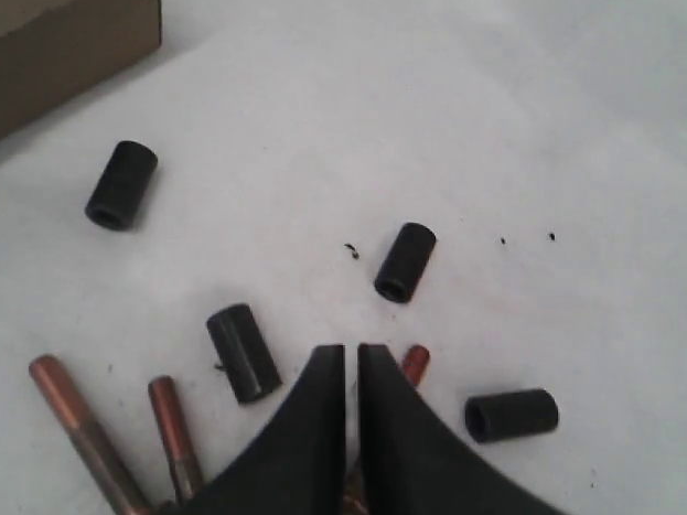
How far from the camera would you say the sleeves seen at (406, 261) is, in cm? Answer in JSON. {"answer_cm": 23.5}
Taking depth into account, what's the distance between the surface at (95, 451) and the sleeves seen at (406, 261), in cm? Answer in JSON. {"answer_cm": 13.5}
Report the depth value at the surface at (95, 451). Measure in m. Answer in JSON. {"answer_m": 0.179}
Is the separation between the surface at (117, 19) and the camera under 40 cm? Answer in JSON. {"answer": true}
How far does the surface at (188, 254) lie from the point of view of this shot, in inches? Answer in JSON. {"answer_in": 8.8}
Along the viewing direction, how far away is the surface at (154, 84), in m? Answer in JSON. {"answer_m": 0.255}
